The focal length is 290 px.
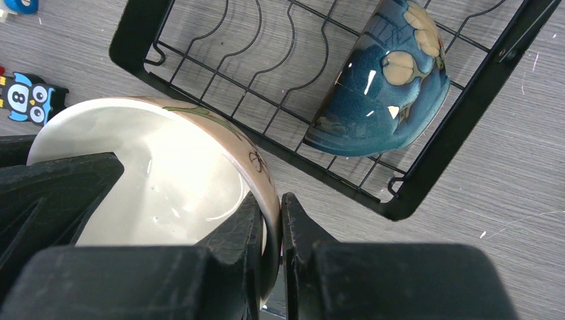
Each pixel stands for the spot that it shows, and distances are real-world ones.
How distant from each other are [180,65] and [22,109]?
0.19 metres

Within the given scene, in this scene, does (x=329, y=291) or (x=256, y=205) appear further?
(x=256, y=205)

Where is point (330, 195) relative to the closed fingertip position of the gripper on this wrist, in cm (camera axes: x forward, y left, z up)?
(15.6, -5.7, -1.5)

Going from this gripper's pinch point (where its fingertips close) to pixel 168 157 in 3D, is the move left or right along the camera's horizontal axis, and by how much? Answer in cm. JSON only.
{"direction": "left", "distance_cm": 5.8}

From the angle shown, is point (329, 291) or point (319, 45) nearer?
point (329, 291)

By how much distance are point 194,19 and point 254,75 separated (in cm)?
8.4

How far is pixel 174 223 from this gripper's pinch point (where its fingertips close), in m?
0.07

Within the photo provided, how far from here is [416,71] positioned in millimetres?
161

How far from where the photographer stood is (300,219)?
10.3 cm

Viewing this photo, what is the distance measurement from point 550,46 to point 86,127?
1.192 feet

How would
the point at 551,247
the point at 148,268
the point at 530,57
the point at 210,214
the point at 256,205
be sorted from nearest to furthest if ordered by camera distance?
the point at 148,268 < the point at 256,205 < the point at 210,214 < the point at 530,57 < the point at 551,247

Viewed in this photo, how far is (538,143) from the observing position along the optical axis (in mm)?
271

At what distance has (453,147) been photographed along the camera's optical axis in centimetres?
22.1

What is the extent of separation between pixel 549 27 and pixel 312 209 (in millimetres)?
271

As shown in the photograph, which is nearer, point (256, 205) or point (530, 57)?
point (256, 205)

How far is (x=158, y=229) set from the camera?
6.73 inches

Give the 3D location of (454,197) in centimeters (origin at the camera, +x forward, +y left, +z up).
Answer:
(28.9, -17.7, -3.4)

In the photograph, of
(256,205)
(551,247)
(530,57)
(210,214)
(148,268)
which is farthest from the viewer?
(551,247)

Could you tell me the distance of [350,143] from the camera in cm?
18.7

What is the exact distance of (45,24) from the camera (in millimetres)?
317

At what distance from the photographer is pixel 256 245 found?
0.09 metres

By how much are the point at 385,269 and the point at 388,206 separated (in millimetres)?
244

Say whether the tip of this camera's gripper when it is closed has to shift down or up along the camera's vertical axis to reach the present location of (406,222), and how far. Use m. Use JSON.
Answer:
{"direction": "down", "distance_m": 0.043}

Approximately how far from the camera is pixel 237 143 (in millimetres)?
112

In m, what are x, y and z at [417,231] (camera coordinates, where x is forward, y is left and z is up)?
(0.299, -0.144, -0.071)

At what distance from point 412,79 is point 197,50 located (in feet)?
0.73

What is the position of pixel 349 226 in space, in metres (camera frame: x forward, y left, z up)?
(0.308, -0.075, -0.067)
